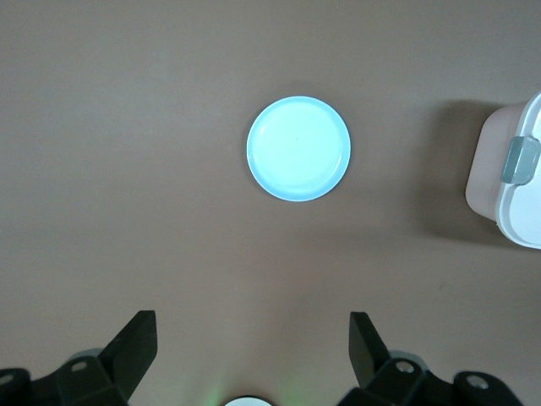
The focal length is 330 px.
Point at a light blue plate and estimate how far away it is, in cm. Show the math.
Position in the image: (299, 145)
Endpoints: (298, 96), (298, 200)
Size in the image = 200 - 96 = 104 px
True size ≈ 18.5 cm
Distance from the camera = focal length * true size / size in the image = 330 * 18.5 / 104 = 58.7 cm
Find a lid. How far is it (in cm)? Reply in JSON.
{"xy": [519, 202], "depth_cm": 46.1}
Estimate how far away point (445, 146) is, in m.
0.60
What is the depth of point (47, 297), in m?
0.67
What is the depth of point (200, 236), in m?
0.64
